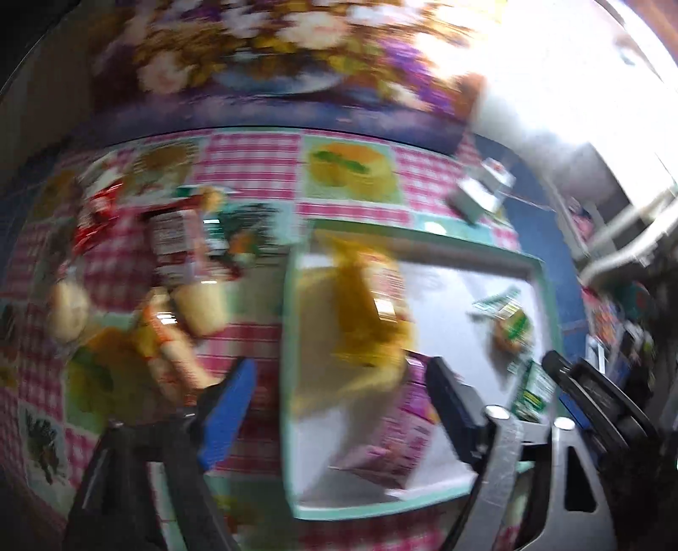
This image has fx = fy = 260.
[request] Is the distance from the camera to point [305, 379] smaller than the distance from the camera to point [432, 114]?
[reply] yes
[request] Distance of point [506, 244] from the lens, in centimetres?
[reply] 28.9 cm
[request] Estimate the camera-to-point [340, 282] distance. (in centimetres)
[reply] 18.6 cm
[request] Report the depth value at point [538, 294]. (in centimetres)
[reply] 25.5 cm
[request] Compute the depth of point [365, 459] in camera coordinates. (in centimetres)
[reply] 14.3 cm
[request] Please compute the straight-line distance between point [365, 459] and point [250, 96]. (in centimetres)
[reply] 40.0 cm
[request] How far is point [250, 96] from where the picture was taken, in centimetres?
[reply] 25.3 cm
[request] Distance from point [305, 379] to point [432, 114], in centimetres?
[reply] 36.4 cm
